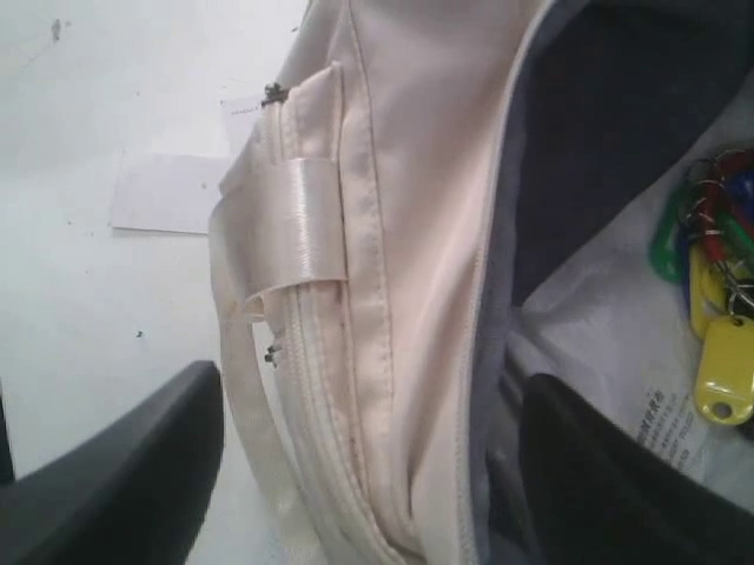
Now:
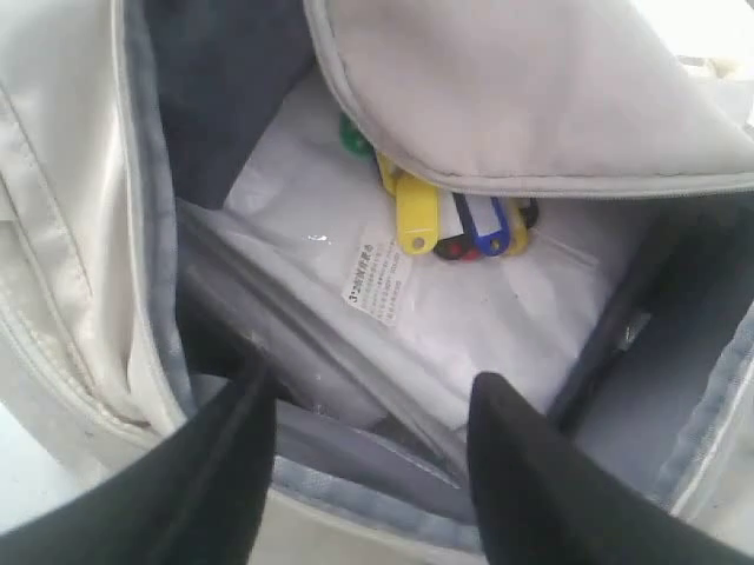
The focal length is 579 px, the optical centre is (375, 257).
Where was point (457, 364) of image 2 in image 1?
out of view
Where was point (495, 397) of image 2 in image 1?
on the gripper
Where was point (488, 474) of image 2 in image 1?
on the gripper
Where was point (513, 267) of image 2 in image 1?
out of view
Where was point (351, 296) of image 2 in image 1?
hidden
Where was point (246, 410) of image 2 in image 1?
on the gripper
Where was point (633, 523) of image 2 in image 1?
on the gripper
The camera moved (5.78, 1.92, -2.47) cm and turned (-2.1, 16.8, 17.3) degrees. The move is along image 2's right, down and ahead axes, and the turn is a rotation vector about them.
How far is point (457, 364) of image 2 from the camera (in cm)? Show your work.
In image 1: out of view, so can't triangulate
Estimated depth ≈ 27.8 cm
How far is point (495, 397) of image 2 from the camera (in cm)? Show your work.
In image 1: it moves with the camera, so can't triangulate
Estimated depth ≈ 10.4 cm
